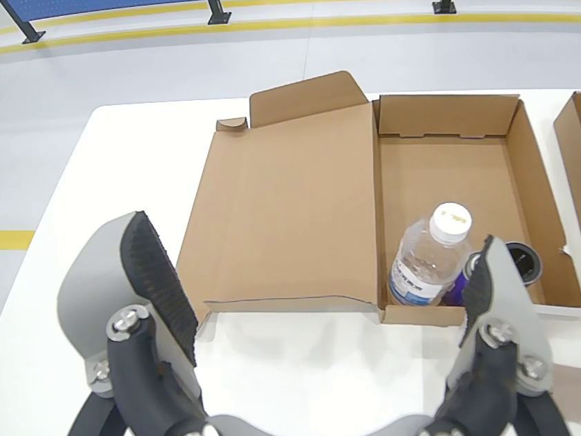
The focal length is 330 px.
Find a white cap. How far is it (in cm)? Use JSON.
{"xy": [452, 219], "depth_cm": 26.3}
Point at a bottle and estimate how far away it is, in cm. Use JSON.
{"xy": [433, 252], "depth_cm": 28.8}
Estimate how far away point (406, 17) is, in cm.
206.2
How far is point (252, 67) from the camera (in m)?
1.93
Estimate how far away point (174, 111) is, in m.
0.60
